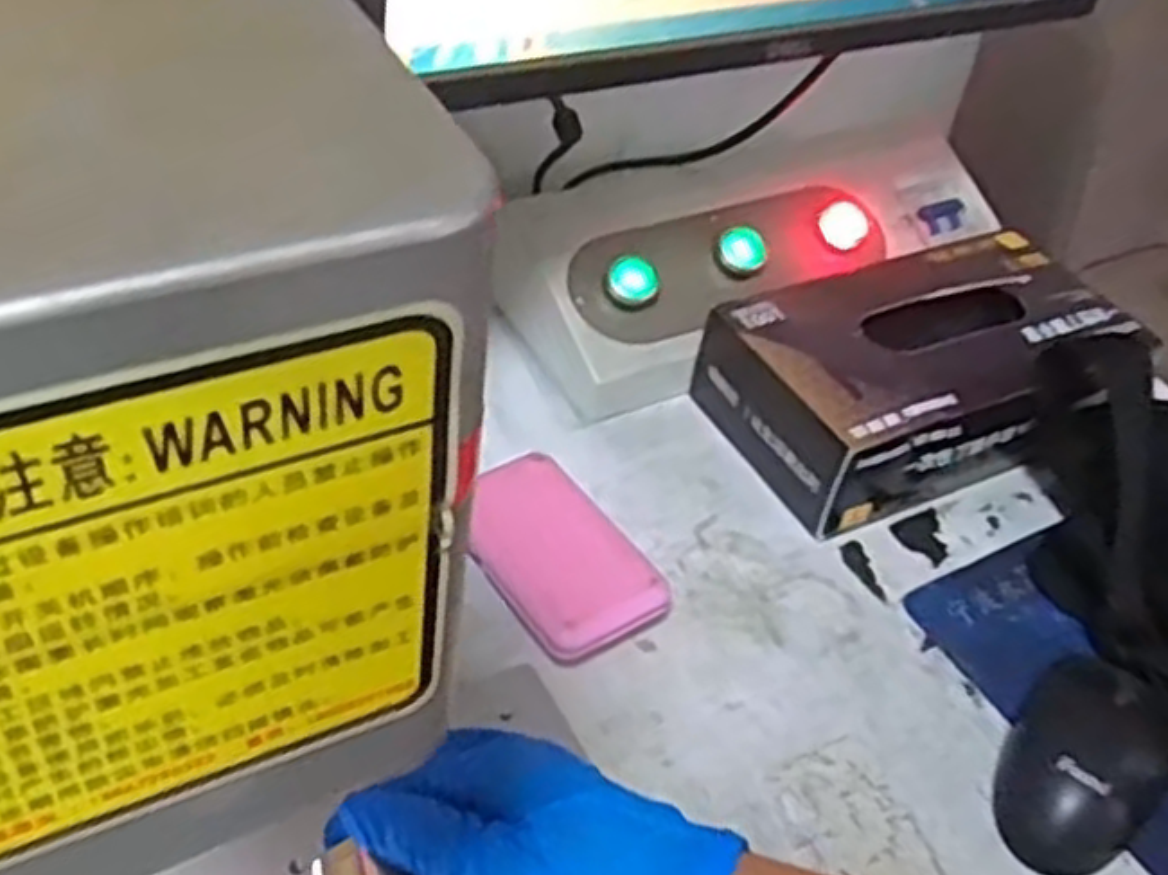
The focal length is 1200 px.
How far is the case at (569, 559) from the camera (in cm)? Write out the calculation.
Opposite edges: (489, 471), (624, 642)
Real size ≈ 10.1 cm
Apparent size = sqrt((624 - 489)^2 + (642 - 471)^2) = 218 px
Distance from the camera = focal length * real size / apparent size = 1200 * 10.1 / 218 = 55.6 cm
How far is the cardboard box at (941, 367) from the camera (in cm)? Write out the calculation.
Opposite edges: (726, 441), (1109, 305)
Real size ≈ 22.2 cm
Apparent size = sqrt((1109 - 726)^2 + (441 - 305)^2) = 406 px
Distance from the camera = focal length * real size / apparent size = 1200 * 22.2 / 406 = 65.6 cm
